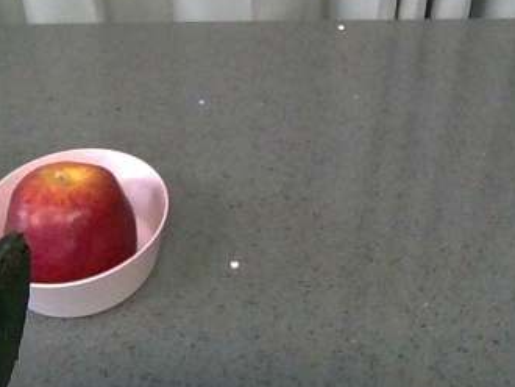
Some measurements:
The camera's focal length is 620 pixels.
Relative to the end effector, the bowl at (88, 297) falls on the left.
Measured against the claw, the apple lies left.
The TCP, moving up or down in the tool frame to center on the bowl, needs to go 199 millimeters down.
